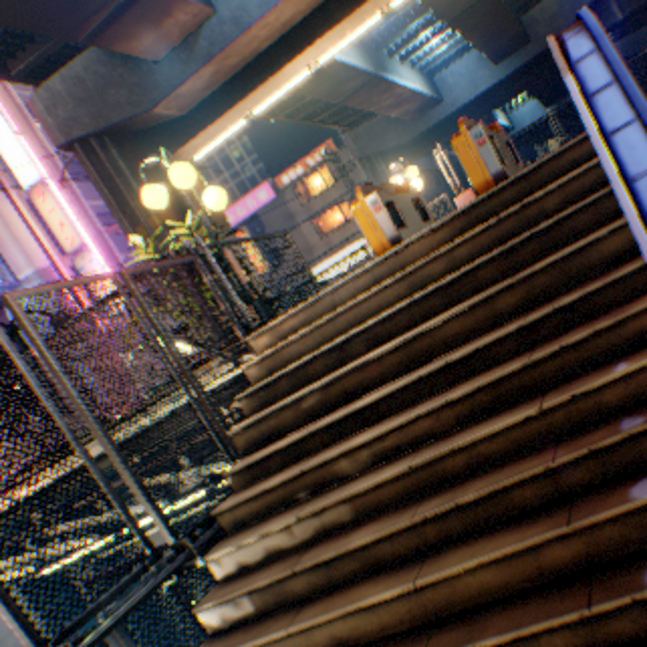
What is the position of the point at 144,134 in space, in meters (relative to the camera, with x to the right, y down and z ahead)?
(-4.85, -5.25, 20.71)

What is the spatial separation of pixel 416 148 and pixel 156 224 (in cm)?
2310

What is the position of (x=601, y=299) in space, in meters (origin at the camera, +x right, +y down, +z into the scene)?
(1.93, -0.17, 4.23)

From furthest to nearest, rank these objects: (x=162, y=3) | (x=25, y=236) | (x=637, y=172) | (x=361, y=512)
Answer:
(x=25, y=236), (x=162, y=3), (x=361, y=512), (x=637, y=172)

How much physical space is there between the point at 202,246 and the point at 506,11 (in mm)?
25190

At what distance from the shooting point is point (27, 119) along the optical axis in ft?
125

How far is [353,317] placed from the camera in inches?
246

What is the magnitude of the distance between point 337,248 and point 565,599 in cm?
5203

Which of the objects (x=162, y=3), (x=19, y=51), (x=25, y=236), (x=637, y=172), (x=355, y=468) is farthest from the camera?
(x=25, y=236)

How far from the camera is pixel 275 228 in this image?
56567 millimetres

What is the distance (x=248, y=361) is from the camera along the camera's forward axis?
750cm

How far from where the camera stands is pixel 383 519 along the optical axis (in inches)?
171

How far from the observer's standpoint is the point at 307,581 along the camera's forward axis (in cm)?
447

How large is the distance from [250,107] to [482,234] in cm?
1552

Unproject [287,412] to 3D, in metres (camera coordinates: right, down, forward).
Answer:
(-0.29, 0.83, 5.93)

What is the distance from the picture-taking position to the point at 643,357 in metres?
3.55

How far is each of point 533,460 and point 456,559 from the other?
757 mm

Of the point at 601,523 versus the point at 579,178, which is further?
the point at 579,178

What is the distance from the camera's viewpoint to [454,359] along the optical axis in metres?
4.76

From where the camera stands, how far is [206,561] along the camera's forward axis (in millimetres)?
5252

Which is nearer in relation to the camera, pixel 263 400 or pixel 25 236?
pixel 263 400

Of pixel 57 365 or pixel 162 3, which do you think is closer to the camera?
pixel 57 365

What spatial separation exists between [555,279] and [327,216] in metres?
50.9
